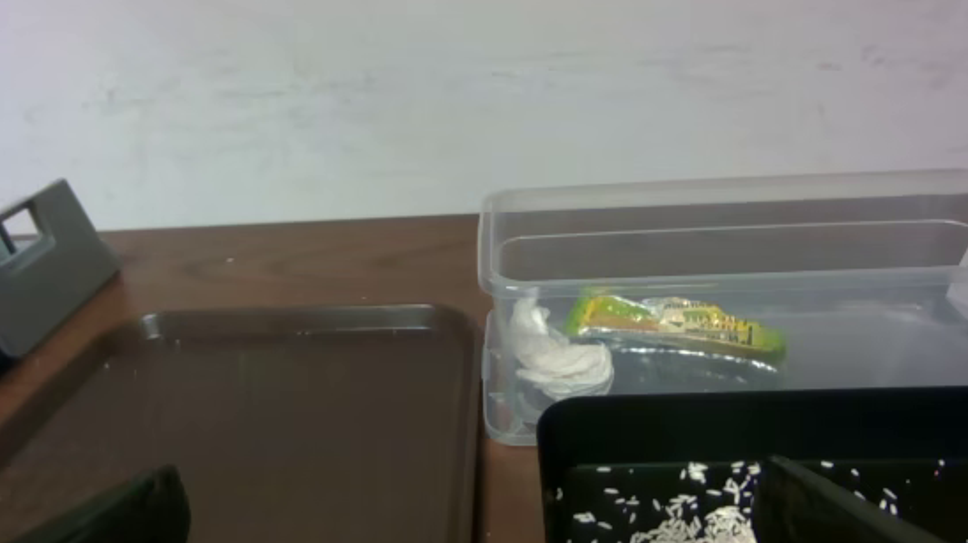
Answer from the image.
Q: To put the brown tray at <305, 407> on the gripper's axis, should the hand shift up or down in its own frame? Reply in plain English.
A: The gripper should go down.
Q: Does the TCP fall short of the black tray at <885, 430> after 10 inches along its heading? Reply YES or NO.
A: NO
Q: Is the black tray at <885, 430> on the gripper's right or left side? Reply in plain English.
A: From what I can see, right.
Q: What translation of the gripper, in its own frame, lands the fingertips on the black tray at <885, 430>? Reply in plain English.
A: Go 8.5 inches right, 4.2 inches down and 6.5 inches forward.
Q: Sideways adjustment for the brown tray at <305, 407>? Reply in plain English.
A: Around 3.9 inches left.
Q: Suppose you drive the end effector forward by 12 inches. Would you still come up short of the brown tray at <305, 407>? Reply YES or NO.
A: NO
